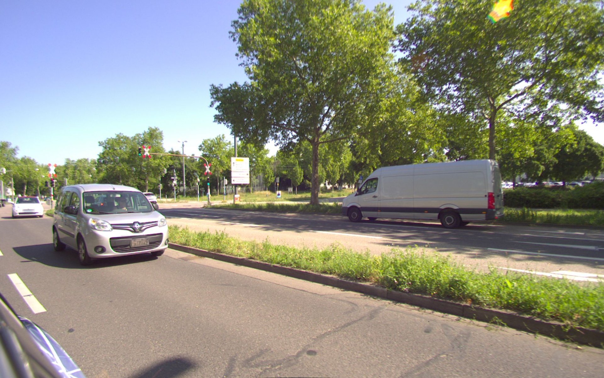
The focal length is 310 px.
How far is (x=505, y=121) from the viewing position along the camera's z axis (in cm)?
1821

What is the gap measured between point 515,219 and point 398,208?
164 inches

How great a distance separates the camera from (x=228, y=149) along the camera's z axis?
6967cm

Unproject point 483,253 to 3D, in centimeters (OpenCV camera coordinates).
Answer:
(467, 159, 786)

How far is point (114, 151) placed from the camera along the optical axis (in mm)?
69533

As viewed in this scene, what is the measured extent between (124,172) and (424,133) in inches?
2353

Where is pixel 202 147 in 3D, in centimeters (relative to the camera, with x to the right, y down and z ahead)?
(-2032, -833, 6696)

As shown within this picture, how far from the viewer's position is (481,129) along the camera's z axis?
19.3m

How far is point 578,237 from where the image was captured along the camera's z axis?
34.8ft

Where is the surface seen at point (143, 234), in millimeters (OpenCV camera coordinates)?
(-3866, 1136, 7898)

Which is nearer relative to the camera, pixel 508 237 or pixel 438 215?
pixel 508 237

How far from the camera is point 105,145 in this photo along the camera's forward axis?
230ft

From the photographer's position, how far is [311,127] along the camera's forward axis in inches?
829

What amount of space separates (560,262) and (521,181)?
190 inches

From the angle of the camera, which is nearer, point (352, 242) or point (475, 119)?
point (352, 242)

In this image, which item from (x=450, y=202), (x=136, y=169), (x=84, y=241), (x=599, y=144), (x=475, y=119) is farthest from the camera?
(x=136, y=169)

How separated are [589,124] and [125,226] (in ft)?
61.7

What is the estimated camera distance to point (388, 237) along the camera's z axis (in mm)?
10813

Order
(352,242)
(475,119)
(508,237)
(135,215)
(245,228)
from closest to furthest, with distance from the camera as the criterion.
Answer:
(135,215), (352,242), (508,237), (245,228), (475,119)

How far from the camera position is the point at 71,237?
23.6ft

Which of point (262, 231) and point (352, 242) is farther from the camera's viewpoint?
point (262, 231)

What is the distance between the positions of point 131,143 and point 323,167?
142ft

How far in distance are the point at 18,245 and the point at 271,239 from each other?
8.24m
